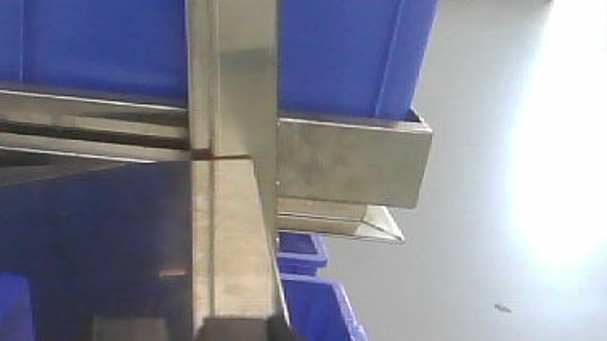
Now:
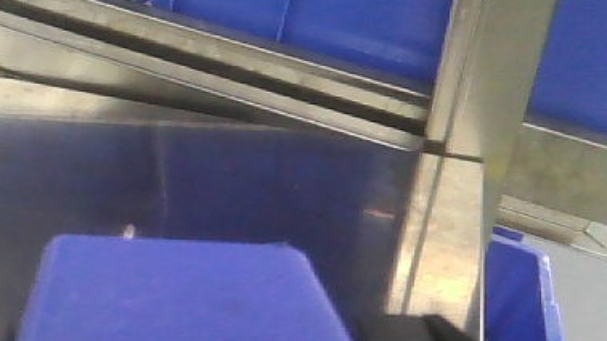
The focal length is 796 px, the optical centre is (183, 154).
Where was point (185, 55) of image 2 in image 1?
out of view
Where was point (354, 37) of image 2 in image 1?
[99, 65]
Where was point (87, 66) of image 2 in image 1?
out of view
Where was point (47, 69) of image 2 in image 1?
out of view
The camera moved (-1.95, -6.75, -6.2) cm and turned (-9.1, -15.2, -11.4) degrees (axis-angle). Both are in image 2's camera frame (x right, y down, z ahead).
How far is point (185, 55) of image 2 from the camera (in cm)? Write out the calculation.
Same point in image 1: out of view, so can't triangulate
Depth ≈ 70.4 cm
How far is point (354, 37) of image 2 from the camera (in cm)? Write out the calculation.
Same point in image 1: (99, 65)
Lens distortion: small
Without the rotation = (99, 65) rotated by (9.1, 15.2, 11.4) degrees = (345, -62)
Disparity in y = -62 - 37 = -99 px
Pixels from centre = -62 - 154 = -216 px
Depth = (focal length * move down - pixels from centre * move ahead) / disparity = (796 * (-6.75) - (-216) * (-6.2)) / (-99) = (-5373 - 1339.2) / (-99) = -6712.2 / (-99) = 67.8 cm
